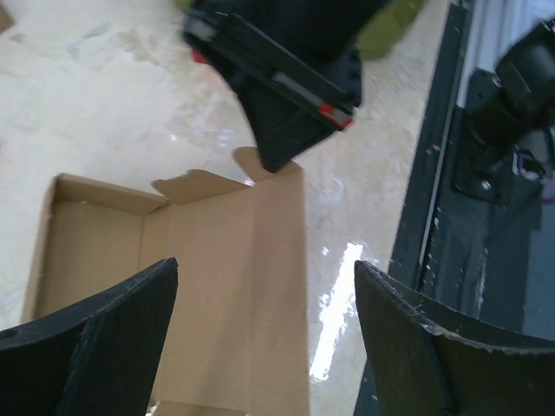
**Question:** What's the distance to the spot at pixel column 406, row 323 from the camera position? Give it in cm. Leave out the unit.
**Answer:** 8.7

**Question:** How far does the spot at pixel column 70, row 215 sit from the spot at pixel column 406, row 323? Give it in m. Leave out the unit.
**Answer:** 0.321

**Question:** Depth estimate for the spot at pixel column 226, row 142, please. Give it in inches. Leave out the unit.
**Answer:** 15.8

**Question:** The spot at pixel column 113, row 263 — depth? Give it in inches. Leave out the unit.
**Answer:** 13.1

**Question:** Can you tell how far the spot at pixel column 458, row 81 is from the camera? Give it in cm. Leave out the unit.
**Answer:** 47.3

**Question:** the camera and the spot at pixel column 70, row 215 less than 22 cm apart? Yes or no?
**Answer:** no

